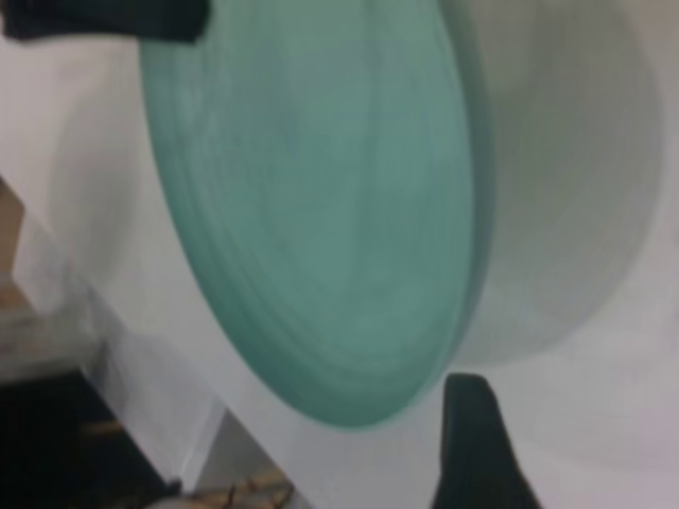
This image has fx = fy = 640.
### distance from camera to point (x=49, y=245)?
around 133 cm

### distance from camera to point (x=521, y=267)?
around 29 cm

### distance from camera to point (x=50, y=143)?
around 57 cm

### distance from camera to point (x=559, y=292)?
around 28 cm

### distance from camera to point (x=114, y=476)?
around 119 cm

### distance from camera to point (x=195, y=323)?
around 44 cm

